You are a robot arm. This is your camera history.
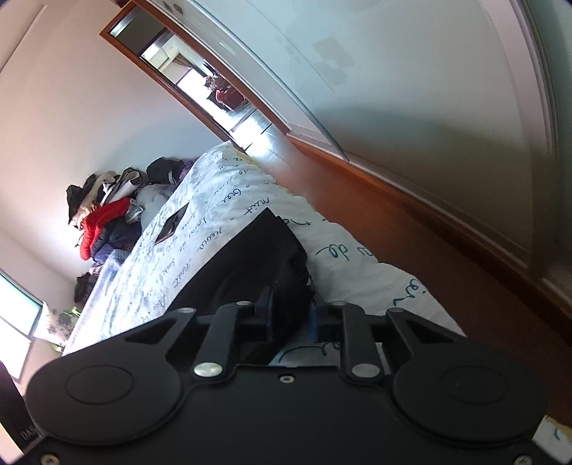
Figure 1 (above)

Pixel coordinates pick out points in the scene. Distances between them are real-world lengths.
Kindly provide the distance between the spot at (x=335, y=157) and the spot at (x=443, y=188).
24.2 inches.
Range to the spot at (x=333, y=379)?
2.1 inches.
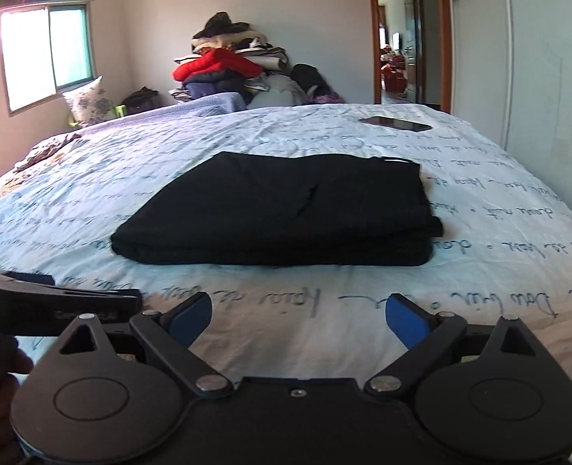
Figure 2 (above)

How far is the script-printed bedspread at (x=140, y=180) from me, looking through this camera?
18.4 inches.
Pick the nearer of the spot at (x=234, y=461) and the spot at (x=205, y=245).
The spot at (x=234, y=461).
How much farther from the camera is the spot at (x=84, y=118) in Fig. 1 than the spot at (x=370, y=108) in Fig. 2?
40.9 inches.
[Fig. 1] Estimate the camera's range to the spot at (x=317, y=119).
32.6 inches.
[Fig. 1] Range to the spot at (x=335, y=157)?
40.7 inches.
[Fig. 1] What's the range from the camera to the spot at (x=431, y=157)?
16.6 inches.
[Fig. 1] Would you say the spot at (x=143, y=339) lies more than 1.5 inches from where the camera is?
Yes.
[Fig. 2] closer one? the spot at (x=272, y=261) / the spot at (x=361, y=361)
The spot at (x=361, y=361).
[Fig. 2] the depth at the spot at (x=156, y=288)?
8.5 inches.
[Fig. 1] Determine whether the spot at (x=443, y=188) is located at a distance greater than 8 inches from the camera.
Yes.
